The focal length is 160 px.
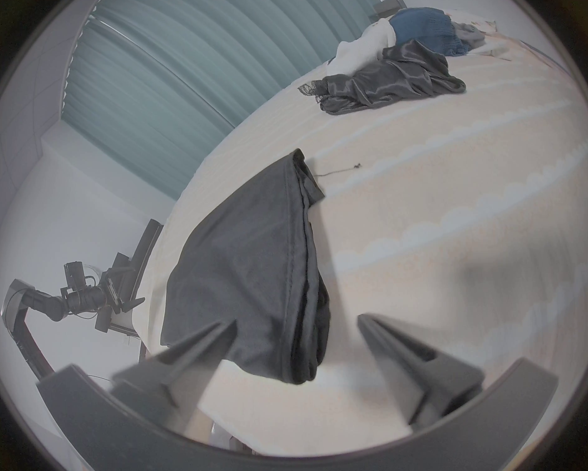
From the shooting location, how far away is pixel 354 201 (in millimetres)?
134

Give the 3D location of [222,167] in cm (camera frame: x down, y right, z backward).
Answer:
(-24.5, -25.8, -53.3)

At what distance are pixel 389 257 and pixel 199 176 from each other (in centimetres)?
106.5

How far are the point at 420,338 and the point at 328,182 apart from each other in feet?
0.50

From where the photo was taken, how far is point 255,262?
16.3cm

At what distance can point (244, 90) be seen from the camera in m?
1.09

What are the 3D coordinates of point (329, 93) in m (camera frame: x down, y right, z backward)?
(-0.244, 0.062, -0.222)

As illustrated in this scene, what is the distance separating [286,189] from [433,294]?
15.1cm

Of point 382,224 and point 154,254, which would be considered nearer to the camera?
point 382,224

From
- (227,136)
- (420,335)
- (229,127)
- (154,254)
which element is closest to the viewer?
(420,335)

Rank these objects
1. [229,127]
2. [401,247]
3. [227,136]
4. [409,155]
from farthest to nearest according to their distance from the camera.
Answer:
[229,127] → [227,136] → [409,155] → [401,247]

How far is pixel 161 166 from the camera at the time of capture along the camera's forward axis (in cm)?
164.1

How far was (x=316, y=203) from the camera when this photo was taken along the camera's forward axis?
161 millimetres

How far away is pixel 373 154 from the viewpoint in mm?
145

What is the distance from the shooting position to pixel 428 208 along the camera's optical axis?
93 mm

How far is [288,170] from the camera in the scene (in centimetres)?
17.0

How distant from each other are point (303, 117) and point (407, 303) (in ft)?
1.25

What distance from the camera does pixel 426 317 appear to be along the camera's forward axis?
2.64 inches

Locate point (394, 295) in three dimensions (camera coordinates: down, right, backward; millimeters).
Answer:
(35, 60, -84)

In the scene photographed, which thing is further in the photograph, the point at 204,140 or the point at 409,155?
the point at 204,140

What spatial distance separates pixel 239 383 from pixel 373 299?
0.13 meters

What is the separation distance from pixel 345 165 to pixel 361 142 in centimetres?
4.0

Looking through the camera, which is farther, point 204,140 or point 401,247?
point 204,140
